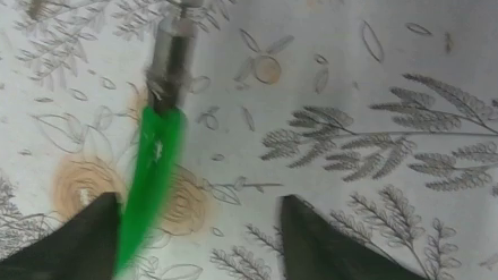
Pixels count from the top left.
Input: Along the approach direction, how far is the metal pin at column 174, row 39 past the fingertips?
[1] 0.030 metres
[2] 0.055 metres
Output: [2]
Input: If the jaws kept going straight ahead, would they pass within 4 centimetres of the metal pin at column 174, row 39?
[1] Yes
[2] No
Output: [1]
